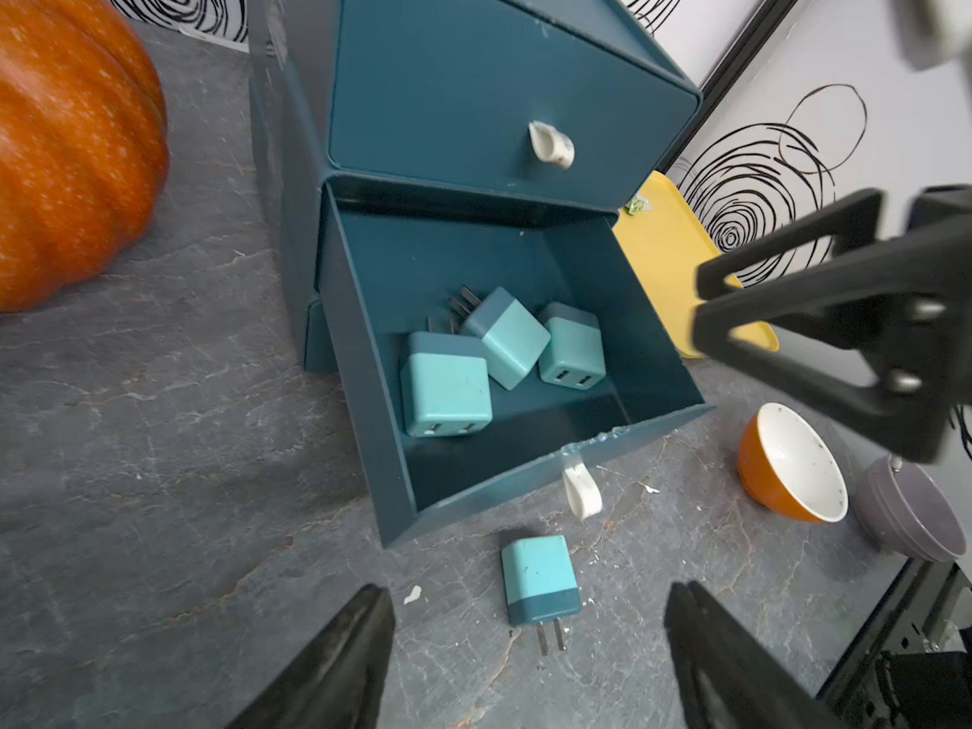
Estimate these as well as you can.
the drawer at 429,82 vs the orange pumpkin at 56,99 gripper proximity: the drawer
